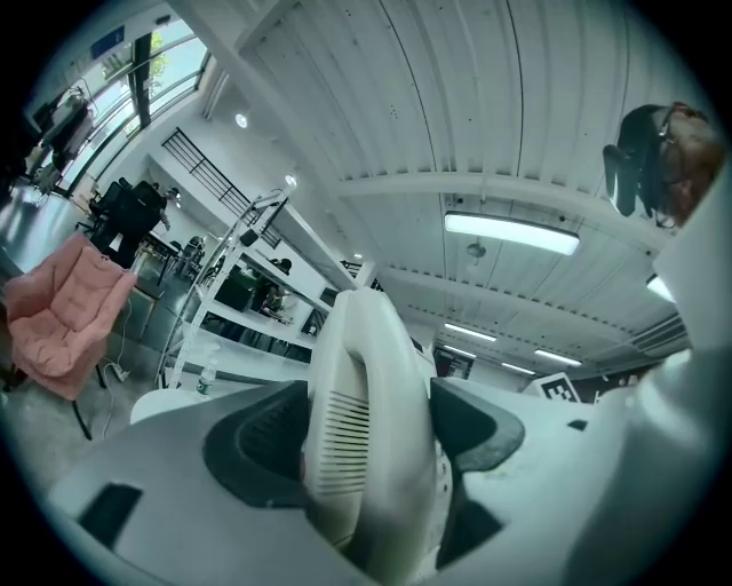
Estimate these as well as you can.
(1) From the surface at <257, 230>, how far is the surface at <484, 351>?
Solution: Close to 6.53 m.
(2) Which one is less deep in the scene, the surface at <251, 380> or the surface at <520, 231>?
Solution: The surface at <520, 231> is closer to the camera.
(3) I want to know how far the surface at <251, 380> is from the surface at <367, 251>.
Solution: roughly 2.52 m
(4) Is the surface at <257, 230> out past 0.6 m from the camera?
Solution: Yes.
(5) Judging by depth only, is the surface at <326, 266> nearer to the viewer than the surface at <367, 251>?
Solution: Yes.
(6) How far is the surface at <408, 210> located from the surface at <326, 266>?
Solution: 1.23 m or so.
(7) Tell me if the surface at <484, 351> is beyond 8 m from the camera.
Solution: No.
(8) How far away from the viewer does the surface at <408, 210> sit?
Solution: Looks like 2.01 m.
